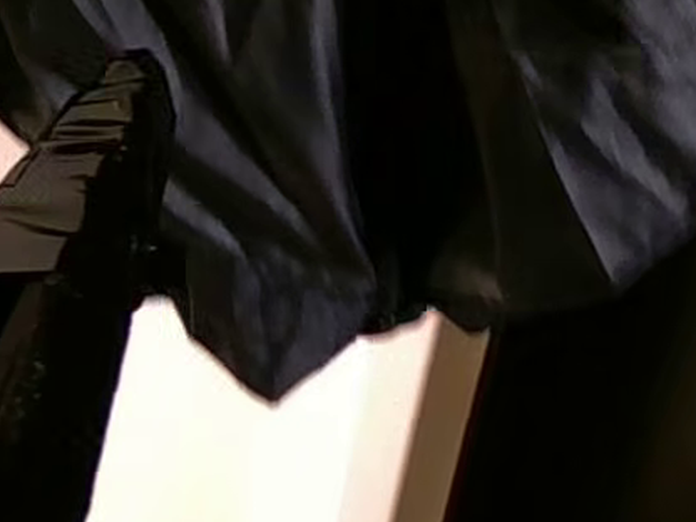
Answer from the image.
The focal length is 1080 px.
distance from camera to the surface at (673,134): 0.163 m
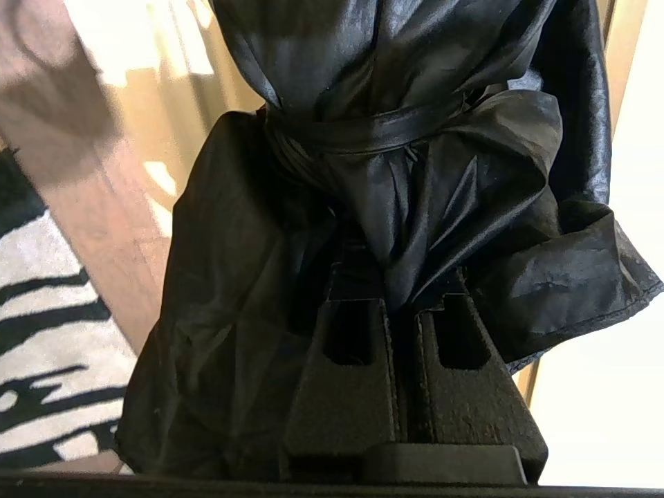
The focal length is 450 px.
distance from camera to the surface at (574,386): 0.283 m
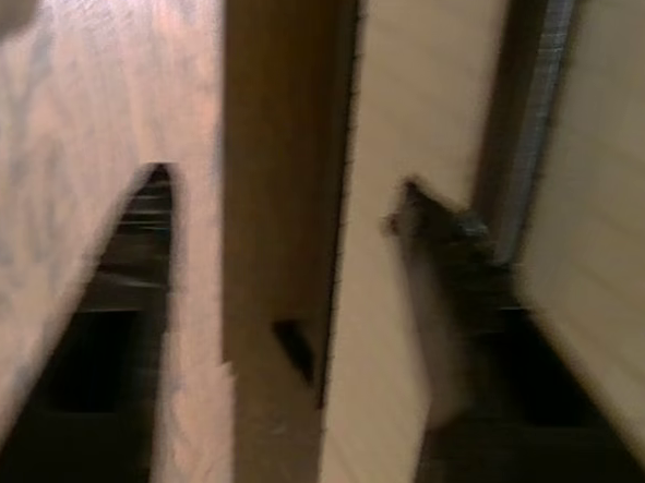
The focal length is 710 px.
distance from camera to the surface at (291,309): 0.627 m
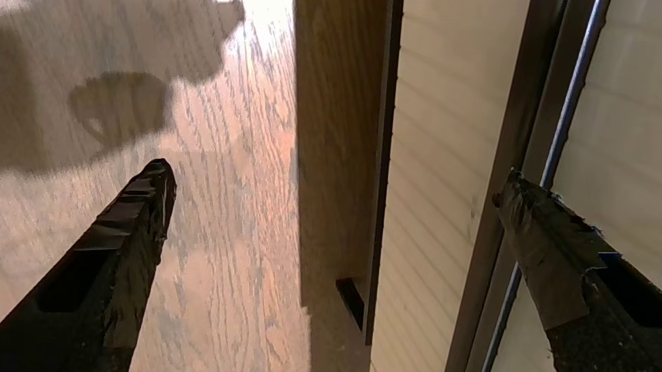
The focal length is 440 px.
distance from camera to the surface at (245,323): 0.551 m
